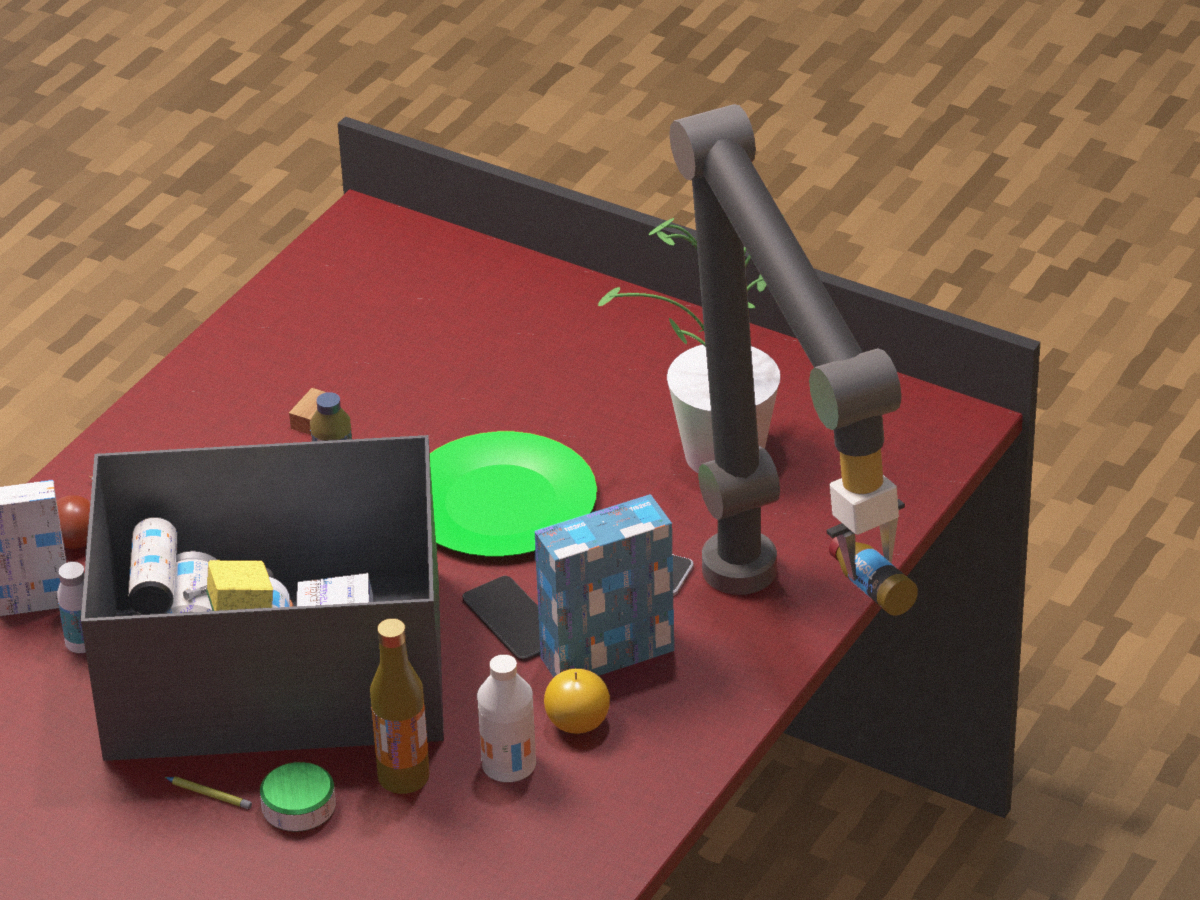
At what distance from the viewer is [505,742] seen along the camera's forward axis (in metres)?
4.148

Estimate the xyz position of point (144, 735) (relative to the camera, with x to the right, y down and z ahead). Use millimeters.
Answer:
(-531, 333, 4212)

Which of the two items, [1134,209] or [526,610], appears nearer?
[526,610]

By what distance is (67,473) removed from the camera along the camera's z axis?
15.245ft

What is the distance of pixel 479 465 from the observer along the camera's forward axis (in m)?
4.629

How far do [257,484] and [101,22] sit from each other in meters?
2.675

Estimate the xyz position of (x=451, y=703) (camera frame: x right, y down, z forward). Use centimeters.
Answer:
(-17.6, 30.1, 429.4)

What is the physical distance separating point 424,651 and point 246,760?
260mm

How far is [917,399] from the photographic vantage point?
4.718m

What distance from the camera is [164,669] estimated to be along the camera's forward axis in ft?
13.610

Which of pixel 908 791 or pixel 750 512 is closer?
pixel 750 512

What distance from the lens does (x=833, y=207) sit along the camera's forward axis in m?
6.316

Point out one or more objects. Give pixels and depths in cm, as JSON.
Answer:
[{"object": "bottle", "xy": [506, 723], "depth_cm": 412.9}]

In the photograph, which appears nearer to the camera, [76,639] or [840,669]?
[76,639]

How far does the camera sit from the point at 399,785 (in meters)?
4.170

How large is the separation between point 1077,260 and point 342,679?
7.764 ft

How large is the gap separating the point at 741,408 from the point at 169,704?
2.484 feet

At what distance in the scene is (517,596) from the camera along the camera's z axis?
14.523 feet
